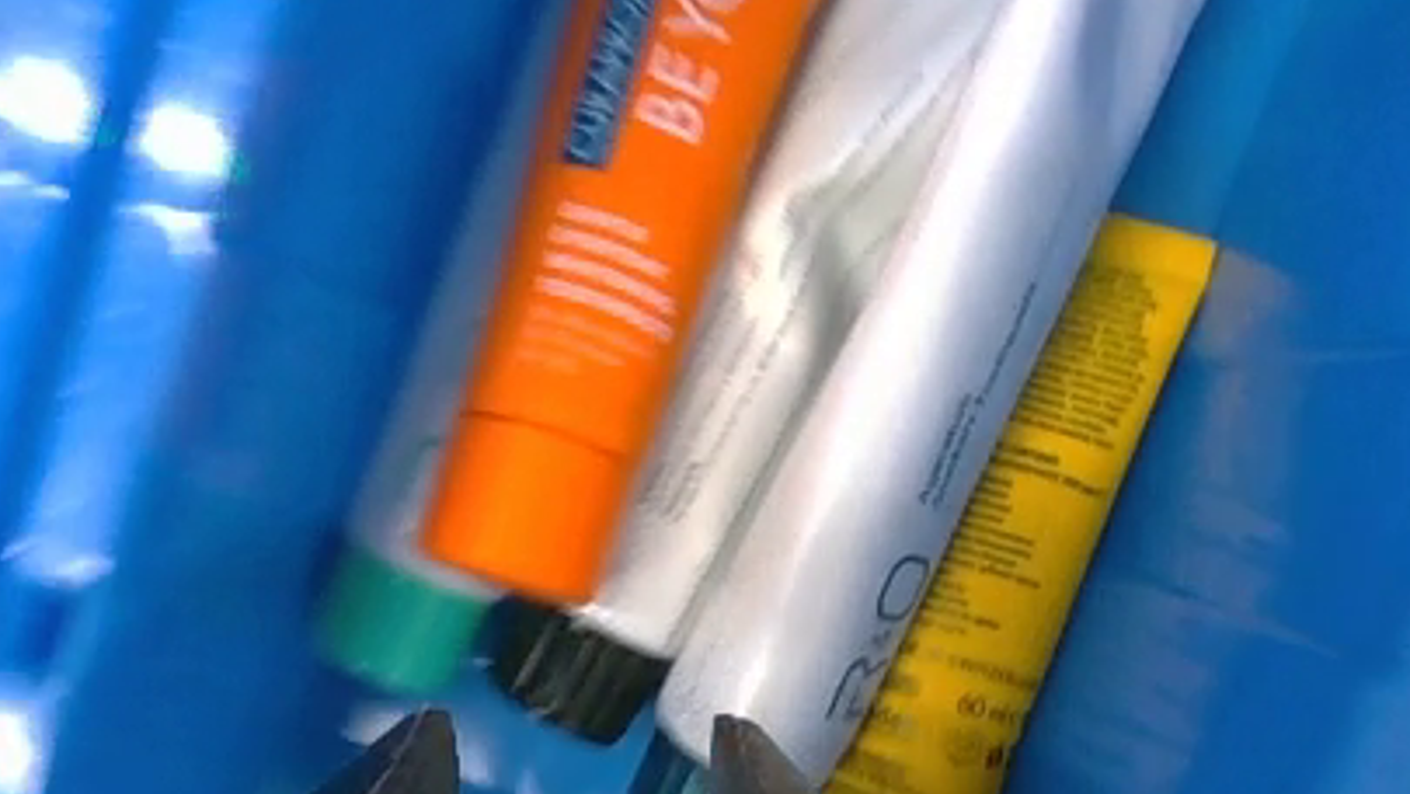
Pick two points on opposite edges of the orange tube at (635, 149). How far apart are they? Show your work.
Real span ≈ 3.1 cm
Edge pixels: (546, 115), (738, 189)
Span in pixels = √((738 - 546)² + (189 - 115)²) = 206 px
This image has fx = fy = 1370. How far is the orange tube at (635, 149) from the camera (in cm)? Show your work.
Depth = focal length × real span / span in pixels = 1370 × 3.1 / 206 = 20.6 cm
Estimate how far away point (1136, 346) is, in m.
0.230
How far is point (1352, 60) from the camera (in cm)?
20.7
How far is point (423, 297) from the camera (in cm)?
22.7
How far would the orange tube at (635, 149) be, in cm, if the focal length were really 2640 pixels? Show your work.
Depth = focal length × real span / span in pixels = 2640 × 3.1 / 206 = 39.7 cm
